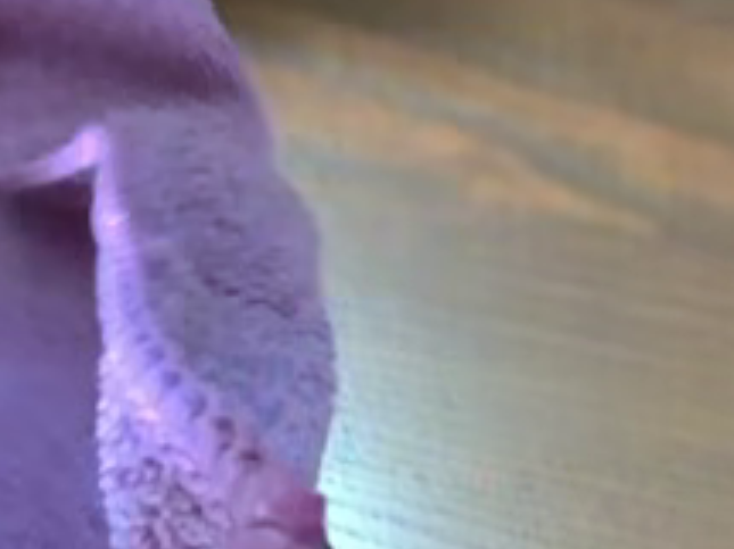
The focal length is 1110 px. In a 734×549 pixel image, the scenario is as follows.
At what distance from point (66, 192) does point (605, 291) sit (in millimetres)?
125

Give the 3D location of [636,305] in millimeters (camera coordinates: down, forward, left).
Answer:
(6, 262, -60)

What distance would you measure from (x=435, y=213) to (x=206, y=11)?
2.80 inches

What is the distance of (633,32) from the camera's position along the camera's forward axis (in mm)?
252

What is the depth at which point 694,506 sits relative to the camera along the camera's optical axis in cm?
26.7

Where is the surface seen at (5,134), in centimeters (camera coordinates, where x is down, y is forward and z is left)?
(-3.2, 24.8, 8.4)

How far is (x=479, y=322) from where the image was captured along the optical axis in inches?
10.52

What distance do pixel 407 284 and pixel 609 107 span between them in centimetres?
6.1

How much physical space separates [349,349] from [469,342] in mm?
28

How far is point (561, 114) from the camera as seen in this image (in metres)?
0.26

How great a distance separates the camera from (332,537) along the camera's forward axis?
28.0 cm

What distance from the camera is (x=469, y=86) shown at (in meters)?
0.26

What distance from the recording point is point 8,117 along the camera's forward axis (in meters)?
0.25

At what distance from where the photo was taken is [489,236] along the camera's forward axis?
264 millimetres

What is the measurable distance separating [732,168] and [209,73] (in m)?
0.12

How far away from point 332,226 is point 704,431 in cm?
9.6

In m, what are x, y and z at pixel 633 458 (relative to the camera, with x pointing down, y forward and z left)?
(0.042, 0.268, -0.060)

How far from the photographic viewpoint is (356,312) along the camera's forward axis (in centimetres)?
27.1
